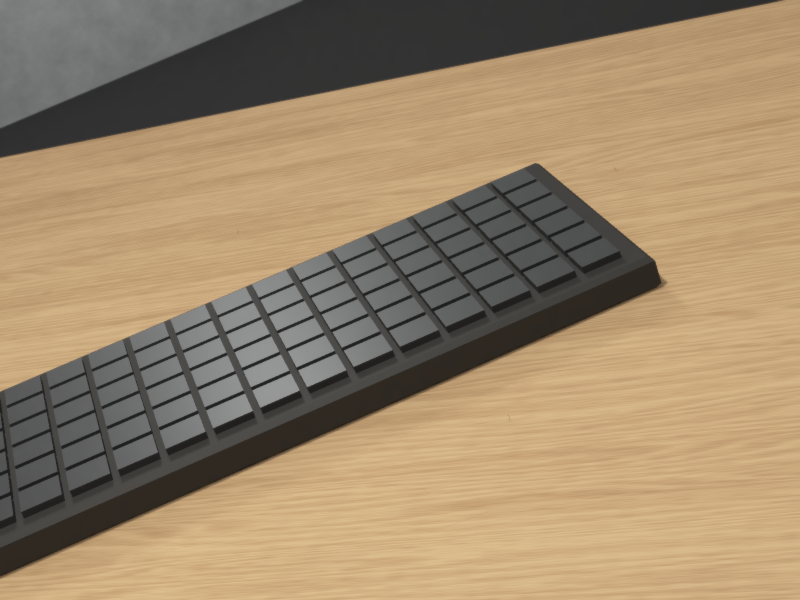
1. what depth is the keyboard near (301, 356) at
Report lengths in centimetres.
Roughly 65.6 cm from the viewpoint.
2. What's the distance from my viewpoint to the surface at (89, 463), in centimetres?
The depth is 63.5 cm.
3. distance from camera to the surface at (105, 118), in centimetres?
Looks like 344.3 cm.
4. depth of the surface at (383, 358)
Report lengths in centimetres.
I'd estimate 63.6 cm.
